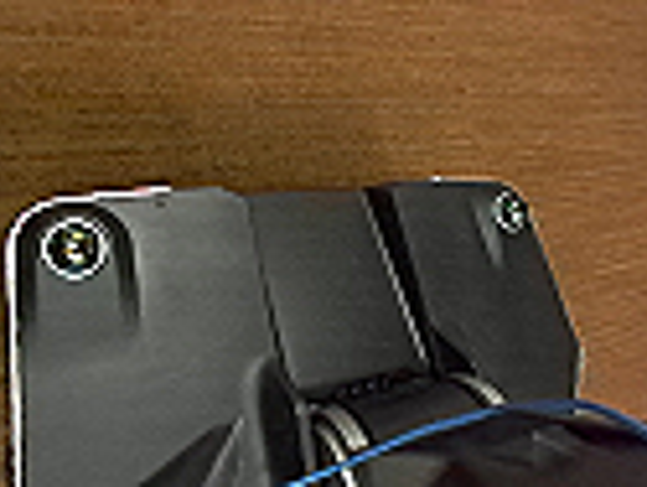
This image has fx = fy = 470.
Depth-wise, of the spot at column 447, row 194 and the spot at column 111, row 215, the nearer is the spot at column 111, row 215.
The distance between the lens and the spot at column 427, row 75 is 106.7 centimeters.
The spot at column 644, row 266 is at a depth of 113.7 centimeters.
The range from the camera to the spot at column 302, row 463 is 40.9 centimeters.
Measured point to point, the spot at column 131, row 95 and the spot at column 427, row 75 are 63.7 centimeters apart.
